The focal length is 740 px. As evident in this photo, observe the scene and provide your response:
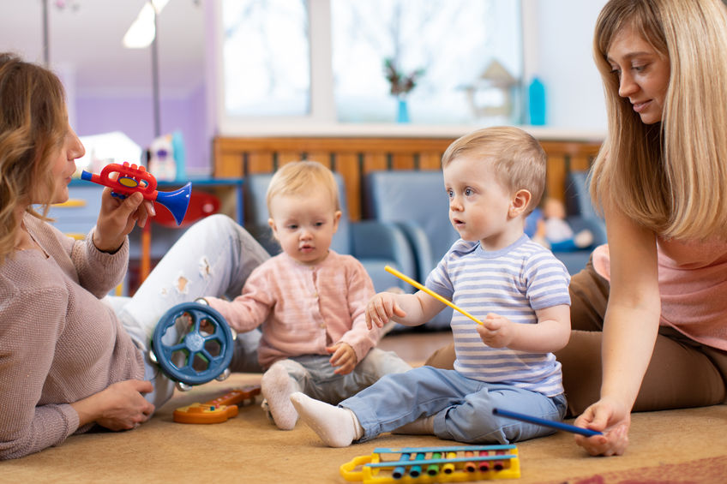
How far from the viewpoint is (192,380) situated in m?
1.37

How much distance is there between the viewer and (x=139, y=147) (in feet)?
11.2

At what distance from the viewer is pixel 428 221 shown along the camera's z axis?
3285 millimetres

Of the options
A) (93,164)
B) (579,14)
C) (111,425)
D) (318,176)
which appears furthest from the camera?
(579,14)

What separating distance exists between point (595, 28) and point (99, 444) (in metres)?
1.06

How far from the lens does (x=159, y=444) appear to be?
1.18 meters

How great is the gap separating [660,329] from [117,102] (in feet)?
9.07

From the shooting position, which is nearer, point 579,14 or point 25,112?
point 25,112

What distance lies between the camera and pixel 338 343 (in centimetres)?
137

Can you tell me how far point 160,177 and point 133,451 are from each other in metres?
2.12

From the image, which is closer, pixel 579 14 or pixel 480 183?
pixel 480 183

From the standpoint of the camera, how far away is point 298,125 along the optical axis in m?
3.66

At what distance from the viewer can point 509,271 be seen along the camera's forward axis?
3.75 feet

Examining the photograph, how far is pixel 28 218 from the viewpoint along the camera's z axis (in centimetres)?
126

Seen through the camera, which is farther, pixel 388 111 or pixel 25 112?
pixel 388 111

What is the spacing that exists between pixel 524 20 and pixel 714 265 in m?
3.11

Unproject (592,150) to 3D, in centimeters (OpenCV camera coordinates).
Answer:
(117, -47, 378)

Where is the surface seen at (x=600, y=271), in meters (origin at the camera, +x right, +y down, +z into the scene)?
(0.49, 0.06, 1.51)

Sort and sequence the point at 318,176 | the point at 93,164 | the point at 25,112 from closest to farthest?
1. the point at 25,112
2. the point at 318,176
3. the point at 93,164

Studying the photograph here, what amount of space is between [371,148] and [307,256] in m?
2.11

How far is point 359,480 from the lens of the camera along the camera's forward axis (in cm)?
93

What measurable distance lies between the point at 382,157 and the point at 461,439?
255 centimetres

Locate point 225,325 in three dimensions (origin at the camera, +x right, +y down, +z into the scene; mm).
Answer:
(-260, 157, 1399)
